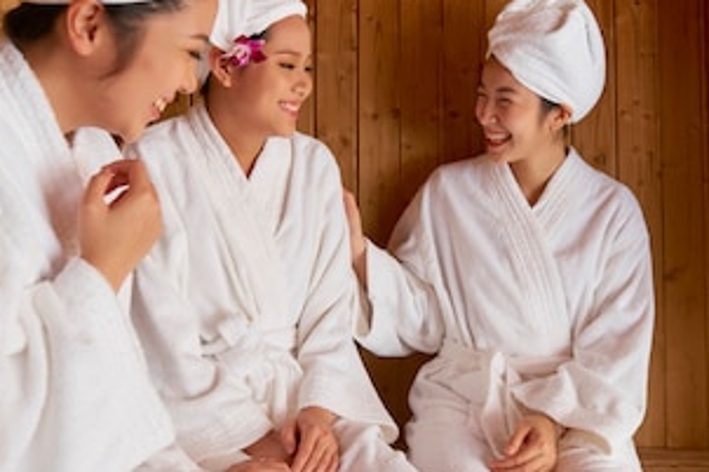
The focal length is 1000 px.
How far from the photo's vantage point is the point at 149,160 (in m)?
1.97

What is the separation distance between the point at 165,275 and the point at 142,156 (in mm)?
287

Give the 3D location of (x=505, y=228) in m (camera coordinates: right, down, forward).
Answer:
(0.36, -0.02, 2.37)

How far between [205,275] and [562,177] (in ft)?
3.07

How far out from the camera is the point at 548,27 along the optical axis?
2280mm

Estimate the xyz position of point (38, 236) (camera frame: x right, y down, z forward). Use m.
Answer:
(-0.39, 0.00, 1.28)

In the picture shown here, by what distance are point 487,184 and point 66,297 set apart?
1.39 metres

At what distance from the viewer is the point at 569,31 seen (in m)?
2.27

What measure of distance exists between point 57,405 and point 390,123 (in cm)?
172

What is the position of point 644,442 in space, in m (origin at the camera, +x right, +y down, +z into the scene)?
(0.79, 0.56, 2.72)

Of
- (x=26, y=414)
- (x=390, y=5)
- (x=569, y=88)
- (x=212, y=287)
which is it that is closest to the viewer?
(x=26, y=414)

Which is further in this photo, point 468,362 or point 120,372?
point 468,362

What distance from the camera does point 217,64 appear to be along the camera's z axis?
6.77ft

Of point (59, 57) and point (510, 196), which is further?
point (510, 196)

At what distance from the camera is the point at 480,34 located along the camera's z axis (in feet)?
8.87

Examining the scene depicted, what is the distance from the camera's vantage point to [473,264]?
2.38 meters

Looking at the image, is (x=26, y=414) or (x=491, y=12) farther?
(x=491, y=12)

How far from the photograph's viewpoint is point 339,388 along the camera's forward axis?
2033mm

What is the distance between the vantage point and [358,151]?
2.77 m

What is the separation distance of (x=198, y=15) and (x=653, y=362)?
1790mm

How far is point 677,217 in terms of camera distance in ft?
8.72

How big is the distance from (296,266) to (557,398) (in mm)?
612

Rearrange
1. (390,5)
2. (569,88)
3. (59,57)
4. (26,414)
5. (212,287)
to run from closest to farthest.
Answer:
(26,414) < (59,57) < (212,287) < (569,88) < (390,5)
